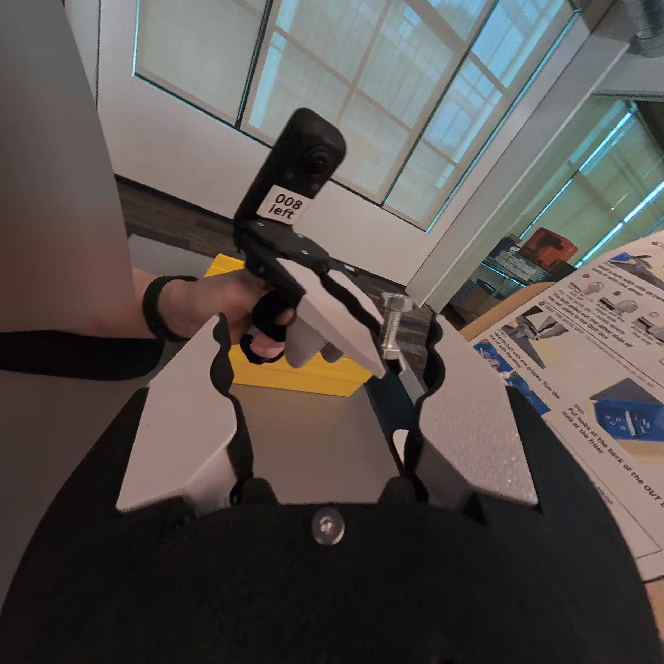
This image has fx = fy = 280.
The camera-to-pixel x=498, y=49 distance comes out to eight feet.
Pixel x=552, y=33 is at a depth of eight feet.
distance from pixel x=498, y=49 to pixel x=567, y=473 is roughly twelve feet
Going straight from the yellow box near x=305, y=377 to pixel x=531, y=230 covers fifteen feet.
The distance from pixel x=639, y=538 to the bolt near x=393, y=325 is one foot.
